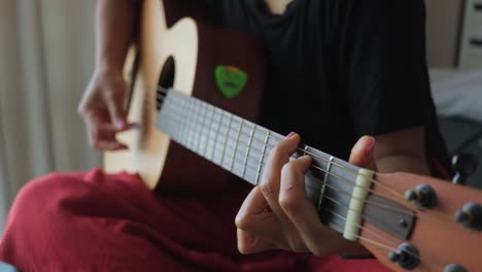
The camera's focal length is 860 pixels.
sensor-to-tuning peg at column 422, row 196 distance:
50 cm
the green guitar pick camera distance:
80 cm
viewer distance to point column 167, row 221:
78 cm
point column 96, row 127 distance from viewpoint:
96 cm
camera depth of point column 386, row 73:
69 cm
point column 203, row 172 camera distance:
82 cm
